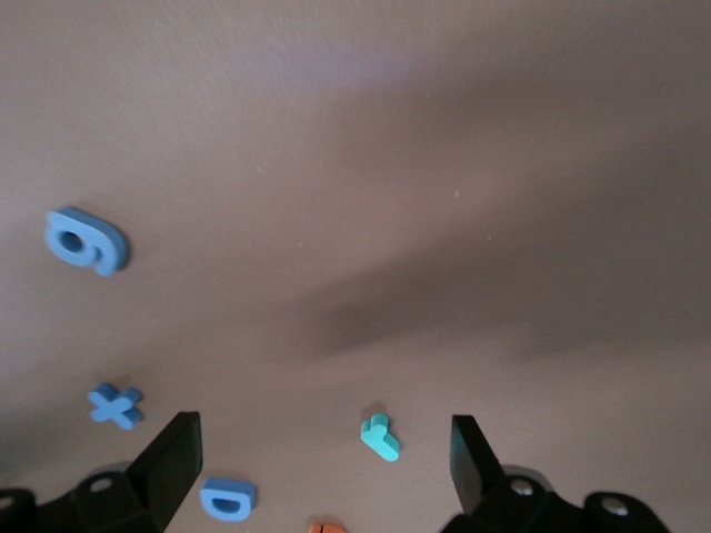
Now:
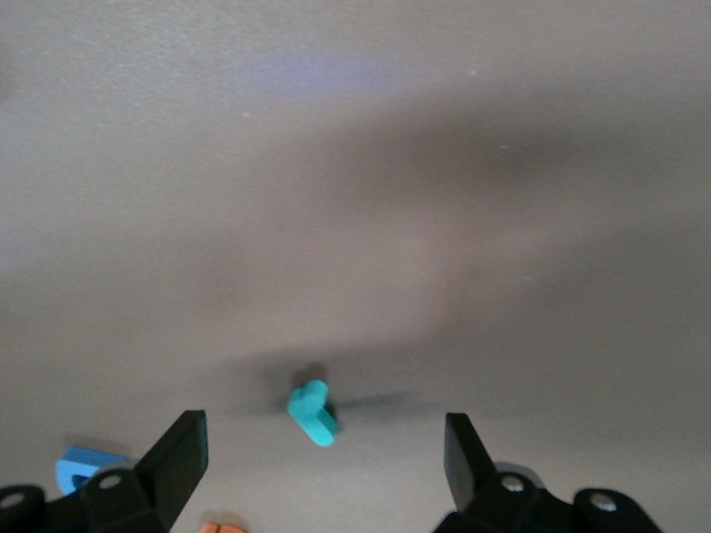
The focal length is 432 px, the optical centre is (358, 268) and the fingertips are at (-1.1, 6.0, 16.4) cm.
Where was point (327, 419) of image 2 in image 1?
[392, 441]
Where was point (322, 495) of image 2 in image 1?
[397, 496]
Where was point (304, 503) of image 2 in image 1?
[385, 503]
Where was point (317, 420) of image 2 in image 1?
[384, 443]
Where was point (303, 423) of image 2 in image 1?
[374, 446]
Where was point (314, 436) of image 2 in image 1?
[384, 455]
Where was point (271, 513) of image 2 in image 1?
[360, 513]
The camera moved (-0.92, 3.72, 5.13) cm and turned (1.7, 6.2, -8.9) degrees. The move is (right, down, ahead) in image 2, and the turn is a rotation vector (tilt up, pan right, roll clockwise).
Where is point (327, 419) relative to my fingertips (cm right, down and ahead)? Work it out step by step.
Same point in image 1: (392, 441)
Lens distortion: small
Without the rotation = (392, 441) rotated by (-1.7, -6.2, 8.9) degrees = (317, 456)
Parallax in y = 456 − 419 = 37 px
Pixels from centre = 456 − 268 = 188 px
Depth = (focal length × move down − pixels from centre × move ahead) ÷ parallax = (432 × 3.72 − 188 × 5.13) ÷ 37 = (1607.04 − 964.44) ÷ 37 = 642.6 ÷ 37 = 17.4 cm
Right of the camera = (x − centre x) × depth ÷ focal length = (327 − 358) × 17.4 ÷ 432 = -1.2 cm
Down from the camera = (y − centre y) × depth ÷ focal length = (419 − 268) × 17.4 ÷ 432 = 6.1 cm
Offset = (right, down, depth) − fingertips = (-1.2, 6.1, 17.4) − (-1.1, 6.0, 16.4) = (-0.1, 0.1, 1.0) cm
Between the fingers? maybe
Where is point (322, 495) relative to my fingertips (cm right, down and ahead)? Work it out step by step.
Same point in image 1: (397, 496)
Lens distortion: small, but the shift is too small to rely on once the turn is undone
Depth ≈ 19.6 cm
Right of the camera = (x − centre x) × depth ÷ focal length = (322 − 358) × 19.6 ÷ 432 = -1.6 cm
Down from the camera = (y − centre y) × depth ÷ focal length = (495 − 268) × 19.6 ÷ 432 = 10.3 cm
Offset = (right, down, depth) − fingertips = (-1.6, 10.3, 19.6) − (-1.1, 6.0, 16.4) = (-0.5, 4.3, 3.2) cm
Between the fingers? no
